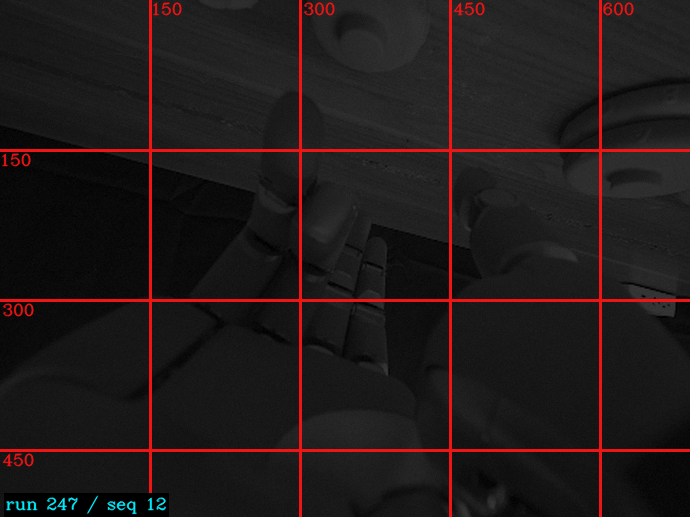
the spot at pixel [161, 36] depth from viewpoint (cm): 23.8
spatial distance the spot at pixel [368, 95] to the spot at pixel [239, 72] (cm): 10.4
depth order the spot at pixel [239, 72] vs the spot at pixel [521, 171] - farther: spot at pixel [521, 171]
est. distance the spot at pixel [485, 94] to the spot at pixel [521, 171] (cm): 12.5
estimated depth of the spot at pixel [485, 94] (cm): 22.4
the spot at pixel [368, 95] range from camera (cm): 25.2
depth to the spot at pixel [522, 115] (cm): 23.7
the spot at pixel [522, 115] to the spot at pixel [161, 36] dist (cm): 26.7
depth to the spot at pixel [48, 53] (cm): 29.1
